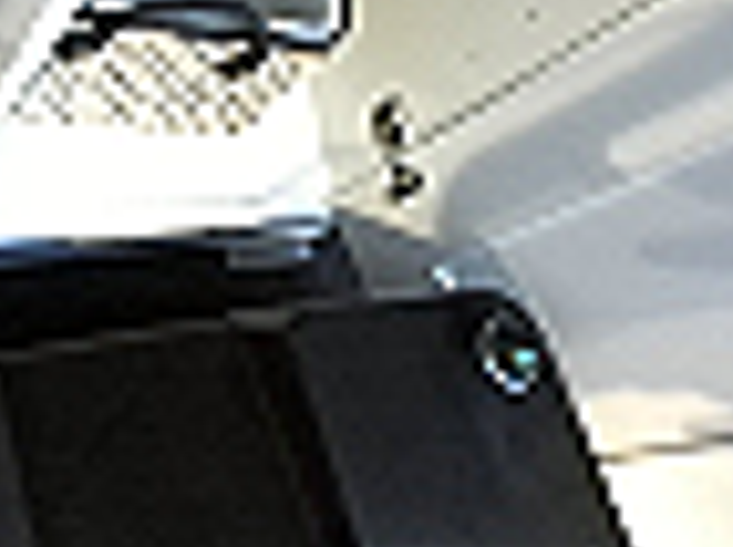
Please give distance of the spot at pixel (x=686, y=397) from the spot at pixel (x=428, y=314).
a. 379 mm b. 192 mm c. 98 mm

b

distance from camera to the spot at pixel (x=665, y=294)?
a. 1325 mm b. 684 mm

b

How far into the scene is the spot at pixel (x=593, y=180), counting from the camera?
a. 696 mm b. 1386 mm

a

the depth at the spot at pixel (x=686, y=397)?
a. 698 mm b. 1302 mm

a

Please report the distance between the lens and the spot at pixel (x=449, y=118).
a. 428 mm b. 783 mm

b

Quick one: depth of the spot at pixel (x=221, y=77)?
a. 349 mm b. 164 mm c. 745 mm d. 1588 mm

c

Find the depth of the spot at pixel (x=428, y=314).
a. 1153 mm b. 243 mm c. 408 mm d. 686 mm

d

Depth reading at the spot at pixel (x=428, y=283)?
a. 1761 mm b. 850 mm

b

